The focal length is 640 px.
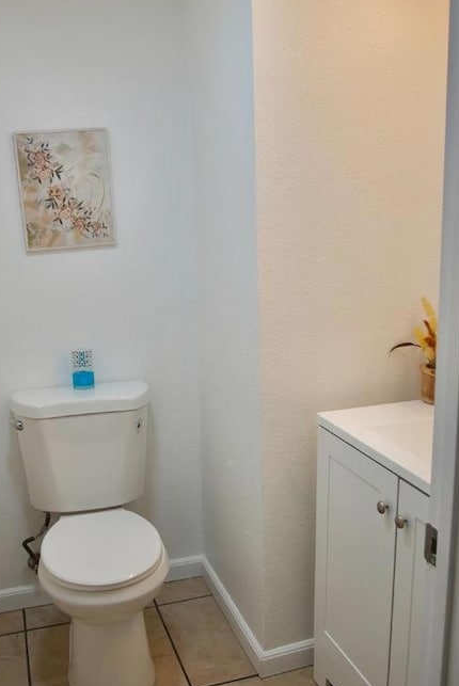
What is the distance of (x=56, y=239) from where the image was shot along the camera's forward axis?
2156 mm

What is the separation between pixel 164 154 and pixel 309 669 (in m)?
1.76

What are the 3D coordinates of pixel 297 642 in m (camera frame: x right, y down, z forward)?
(0.21, 0.95, 2.01)

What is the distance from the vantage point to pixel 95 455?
2.12 m

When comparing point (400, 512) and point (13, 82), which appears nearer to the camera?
point (400, 512)

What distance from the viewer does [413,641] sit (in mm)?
1437

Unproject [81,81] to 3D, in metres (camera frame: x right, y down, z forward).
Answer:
(-0.49, -0.85, 2.10)

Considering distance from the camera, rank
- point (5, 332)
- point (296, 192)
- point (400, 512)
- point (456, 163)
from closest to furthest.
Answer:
point (456, 163) → point (400, 512) → point (296, 192) → point (5, 332)

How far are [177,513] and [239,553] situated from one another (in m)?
0.44

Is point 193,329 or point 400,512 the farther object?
point 193,329

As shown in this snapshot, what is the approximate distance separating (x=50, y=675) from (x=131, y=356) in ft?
3.55

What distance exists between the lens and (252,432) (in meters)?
1.93

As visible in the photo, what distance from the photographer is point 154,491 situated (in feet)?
8.02

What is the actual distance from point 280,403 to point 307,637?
782 millimetres

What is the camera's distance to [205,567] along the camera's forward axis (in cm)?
252

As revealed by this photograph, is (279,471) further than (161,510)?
No

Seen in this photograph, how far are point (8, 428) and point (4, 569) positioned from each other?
0.54 metres

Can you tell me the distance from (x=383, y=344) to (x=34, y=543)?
1.44m

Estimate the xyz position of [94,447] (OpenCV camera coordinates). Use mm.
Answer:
(-453, 351, 2113)

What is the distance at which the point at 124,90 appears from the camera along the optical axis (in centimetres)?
215

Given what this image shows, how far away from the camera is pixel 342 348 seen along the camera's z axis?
1.91 metres

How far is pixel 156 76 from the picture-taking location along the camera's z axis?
2.18 meters

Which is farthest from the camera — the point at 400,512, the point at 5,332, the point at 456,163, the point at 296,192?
the point at 5,332
